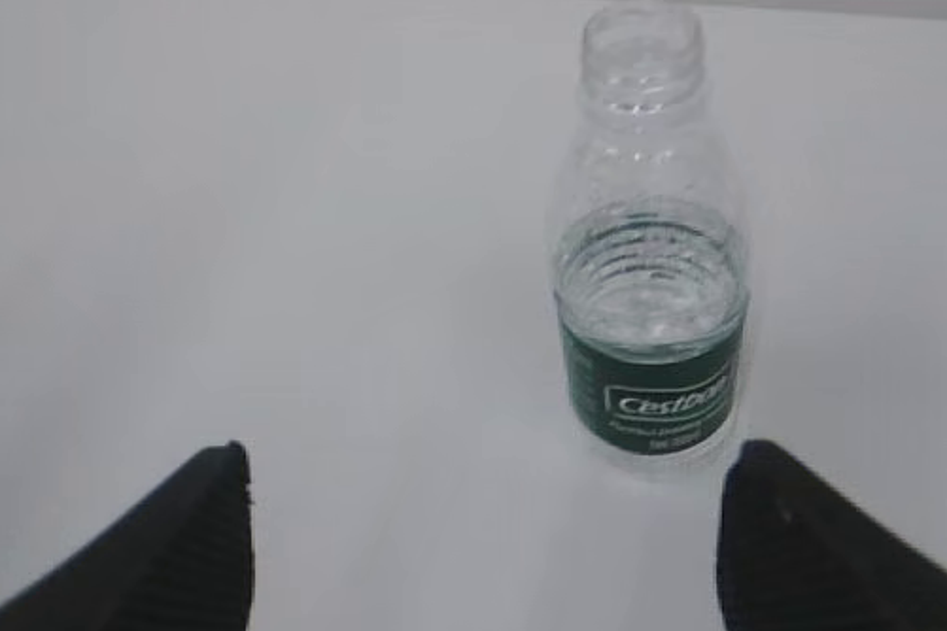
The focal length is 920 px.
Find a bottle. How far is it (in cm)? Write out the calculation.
Pixel: (654, 286)
Opposite edges: (549, 246), (741, 228)
Apparent size = √((741 − 549)² + (246 − 228)²) = 193 px
Physical size ≈ 5.6 cm
Depth = focal length × physical size / apparent size = 920 × 5.6 / 193 = 26.7 cm
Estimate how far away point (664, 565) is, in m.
0.315
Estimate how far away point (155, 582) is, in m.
0.089
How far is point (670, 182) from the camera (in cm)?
24.7
